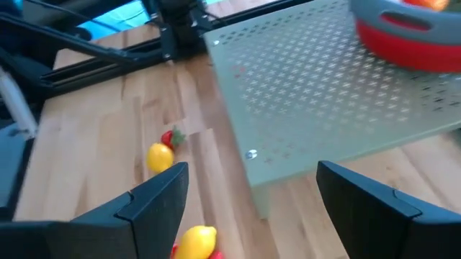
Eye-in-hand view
Question: In image pixel coordinates, with x growing rightward, does the perforated metal platform seen at x=324, y=103 have a smaller x value than the yellow fruit seen at x=197, y=243?
Answer: no

Question: Would a person facing the camera need to reach to their right to get the red bowl seen at x=416, y=55?
Answer: no

Question: Would sliding the yellow fruit seen at x=197, y=243 a little rightward in the image bring it nearer to the perforated metal platform seen at x=324, y=103?
Answer: yes

Question: In a 1x2 grid whose cells are indexed by increasing x, which cell contains the red bowl seen at x=416, y=55, column 1 or column 0?
Answer: column 1

Question: If pixels are streamed from the bottom row upward, does the perforated metal platform seen at x=324, y=103 arrive before the yellow fruit seen at x=197, y=243?
Answer: no

